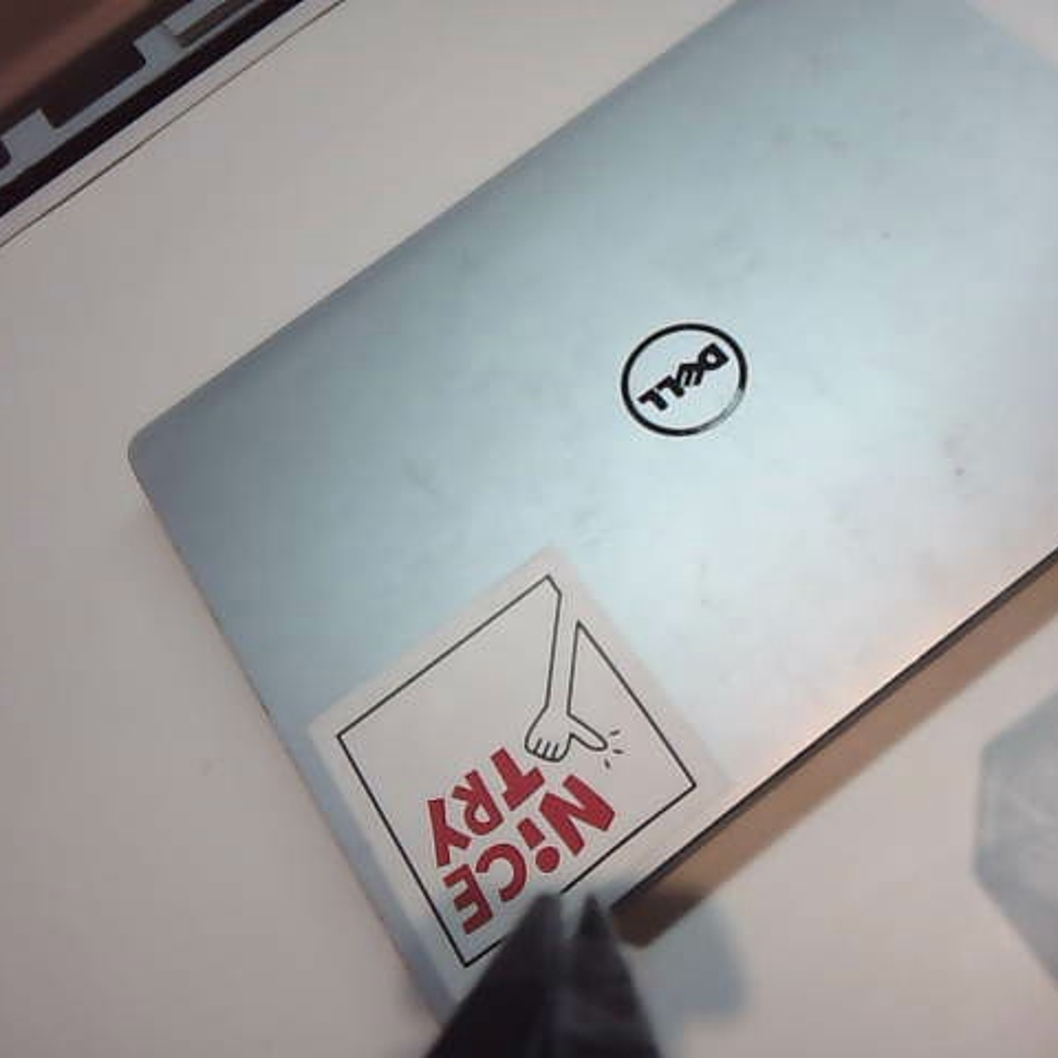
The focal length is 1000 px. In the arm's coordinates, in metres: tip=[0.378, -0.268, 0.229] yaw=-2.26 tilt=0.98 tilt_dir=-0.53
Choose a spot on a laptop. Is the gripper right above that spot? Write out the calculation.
Laptop: pixel (825, 309)
Where the gripper would land: (796, 994)
Error right in the picture ≈ 0.020 m
Error up in the picture ≈ 0.194 m
Picture right, in the arm's axes = (cos(yaw), sin(yaw)) = (cos(-2.26), sin(-2.26)) = (-0.636, -0.772)
Picture up, in the arm's axes = (-sin(yaw), cos(yaw)) = (0.772, -0.636)
Move = error right * picture right + error up * picture up = 0.020 * (-0.636, -0.772) + 0.194 * (0.772, -0.636) = (0.137, -0.139) m
New position = tip + move = (0.378, -0.268) + (0.137, -0.139) = (0.515, -0.407) m
Length of the move = sqrt(0.137^2 + (-0.139)^2) = 0.195 m
Lined up (within 0.02 m)? 0.195 >= 0.02, so no
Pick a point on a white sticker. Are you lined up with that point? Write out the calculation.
White sticker: pixel (521, 761)
Where the gripper would land: (796, 994)
Error right in the picture ≈ -0.071 m
Error up in the picture ≈ 0.057 m
Picture right, in the arm's axes = (cos(yaw), sin(yaw)) = (cos(-2.26), sin(-2.26)) = (-0.636, -0.772)
Picture up, in the arm's axes = (-sin(yaw), cos(yaw)) = (0.772, -0.636)
Move = error right * picture right + error up * picture up = -0.071 * (-0.636, -0.772) + 0.057 * (0.772, -0.636) = (0.089, 0.019) m
New position = tip + move = (0.378, -0.268) + (0.089, 0.019) = (0.467, -0.249) m
Length of the move = sqrt(0.089^2 + 0.019^2) = 0.091 m
Lined up (within 0.02 m)? 0.091 >= 0.02, so no
